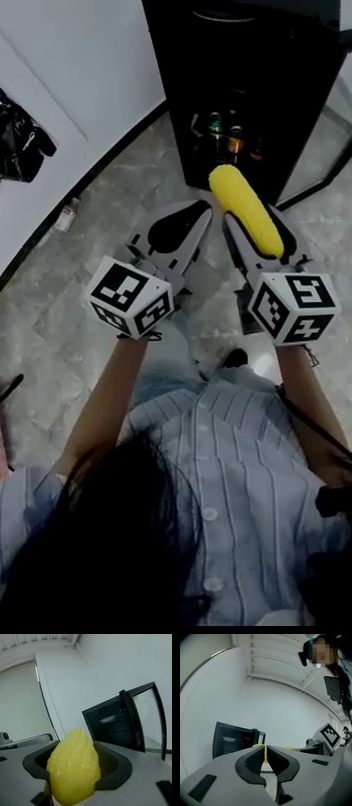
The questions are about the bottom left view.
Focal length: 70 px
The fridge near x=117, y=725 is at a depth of 30.0in.
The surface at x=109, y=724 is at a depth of 32.0in.
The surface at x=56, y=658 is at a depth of 34.9in.
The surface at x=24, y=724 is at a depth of 30.4in.
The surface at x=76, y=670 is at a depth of 40.8in.
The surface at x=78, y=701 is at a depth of 39.7in.
